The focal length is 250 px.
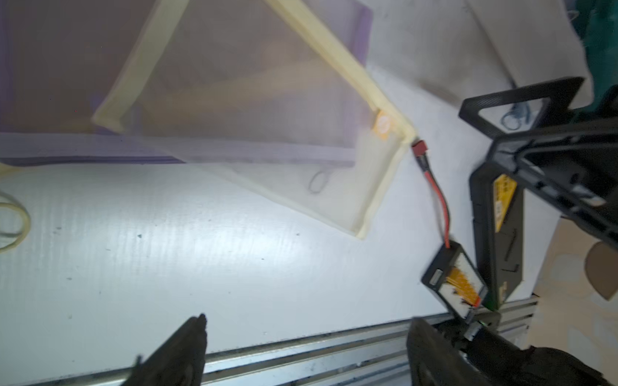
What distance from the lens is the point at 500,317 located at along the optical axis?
0.471 m

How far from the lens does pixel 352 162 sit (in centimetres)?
22.9

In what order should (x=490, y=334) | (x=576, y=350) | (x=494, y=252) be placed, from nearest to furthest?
1. (x=494, y=252)
2. (x=490, y=334)
3. (x=576, y=350)

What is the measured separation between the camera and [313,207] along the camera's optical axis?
0.725 ft

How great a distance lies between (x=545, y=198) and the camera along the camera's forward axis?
0.144 metres

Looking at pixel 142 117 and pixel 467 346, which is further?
pixel 467 346

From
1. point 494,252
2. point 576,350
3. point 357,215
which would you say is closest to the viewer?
point 357,215

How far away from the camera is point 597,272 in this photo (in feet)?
1.722

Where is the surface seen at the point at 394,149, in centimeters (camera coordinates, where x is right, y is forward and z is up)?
(8.7, 25.1, 4.1)

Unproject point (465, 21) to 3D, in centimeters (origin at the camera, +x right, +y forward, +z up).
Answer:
(16.4, 25.9, 16.9)

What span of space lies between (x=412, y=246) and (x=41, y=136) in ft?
1.078

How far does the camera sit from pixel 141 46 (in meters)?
0.139

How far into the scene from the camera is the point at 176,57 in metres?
0.148

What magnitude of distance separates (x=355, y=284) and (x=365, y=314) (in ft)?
0.146

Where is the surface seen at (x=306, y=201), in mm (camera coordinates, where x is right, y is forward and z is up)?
(-2, 216, -7)

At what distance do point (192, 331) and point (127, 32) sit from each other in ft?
0.492

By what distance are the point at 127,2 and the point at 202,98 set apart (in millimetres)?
55

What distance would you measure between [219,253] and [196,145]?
0.080 meters

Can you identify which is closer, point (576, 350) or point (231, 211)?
point (231, 211)

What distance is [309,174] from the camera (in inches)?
8.29

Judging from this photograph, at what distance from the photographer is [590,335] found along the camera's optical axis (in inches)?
20.56

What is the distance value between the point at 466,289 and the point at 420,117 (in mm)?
237
